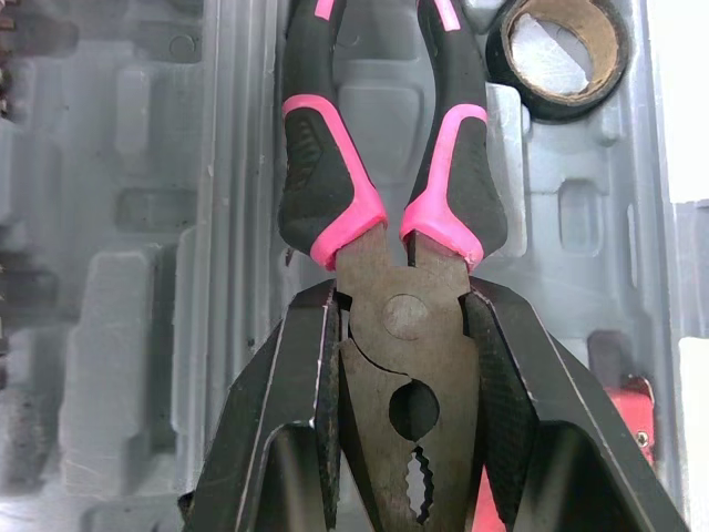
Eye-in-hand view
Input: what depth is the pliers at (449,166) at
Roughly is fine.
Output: 4 in
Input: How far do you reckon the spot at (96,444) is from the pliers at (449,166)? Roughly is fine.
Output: 4 in
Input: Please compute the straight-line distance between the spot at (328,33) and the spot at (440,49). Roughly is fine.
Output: 1 in
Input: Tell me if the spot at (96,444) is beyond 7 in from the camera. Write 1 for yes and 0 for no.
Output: 0
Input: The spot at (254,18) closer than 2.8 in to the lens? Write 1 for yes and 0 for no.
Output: 0
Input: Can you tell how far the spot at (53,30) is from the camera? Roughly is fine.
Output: 5 in
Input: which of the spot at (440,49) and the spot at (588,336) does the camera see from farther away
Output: the spot at (588,336)
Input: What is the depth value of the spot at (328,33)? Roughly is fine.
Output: 4 in
